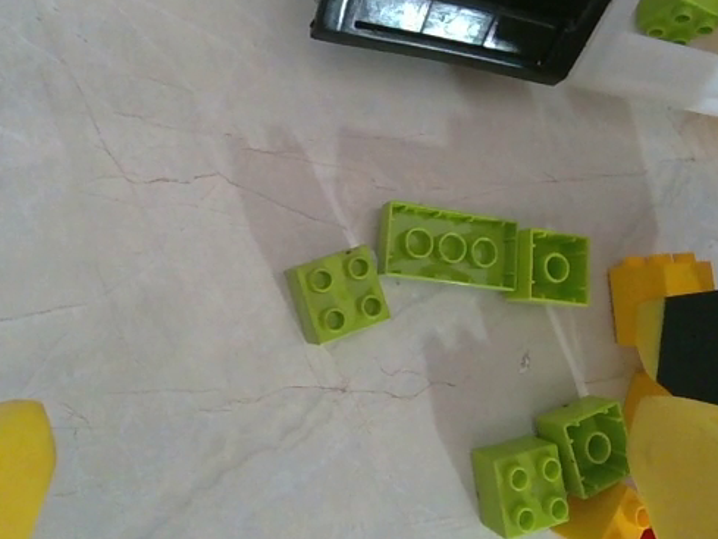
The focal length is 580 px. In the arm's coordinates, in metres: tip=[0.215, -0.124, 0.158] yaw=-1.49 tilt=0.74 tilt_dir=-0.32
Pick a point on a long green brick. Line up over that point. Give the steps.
Long green brick: pixel (450, 246)
Where the gripper would land: (214, 376)
Gap right in the picture ≈ 0.100 m
Gap up in the picture ≈ 0.054 m
Picture right, in the arm's axes = (cos(yaw), sin(yaw)) = (cos(-1.49), sin(-1.49)) = (0.081, -0.997)
Picture up, in the arm's axes = (-sin(yaw), cos(yaw)) = (0.997, 0.081)
Move = gap right × picture right + gap up × picture up = 0.100 × (0.081, -0.997) + 0.054 × (0.997, 0.081) = (0.062, -0.095) m
New position = tip + move = (0.215, -0.124) + (0.062, -0.095) = (0.277, -0.219) m
Distance to move = √(0.062² + (-0.095)²) = 0.113 m
Lined up already (within 0.02 m)? 0.113 ≥ 0.02, so no
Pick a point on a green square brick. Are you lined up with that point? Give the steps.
Green square brick: pixel (339, 292)
Where the gripper would land: (214, 376)
Gap right in the picture ≈ 0.045 m
Gap up in the picture ≈ 0.032 m
Picture right, in the arm's axes = (cos(yaw), sin(yaw)) = (cos(-1.49), sin(-1.49)) = (0.081, -0.997)
Picture up, in the arm's axes = (-sin(yaw), cos(yaw)) = (0.997, 0.081)
Move = gap right × picture right + gap up × picture up = 0.045 × (0.081, -0.997) + 0.032 × (0.997, 0.081) = (0.036, -0.042) m
New position = tip + move = (0.215, -0.124) + (0.036, -0.042) = (0.251, -0.166) m
Distance to move = √(0.036² + (-0.042)²) = 0.055 m
Lined up (within 0.02 m)? 0.055 ≥ 0.02, so no
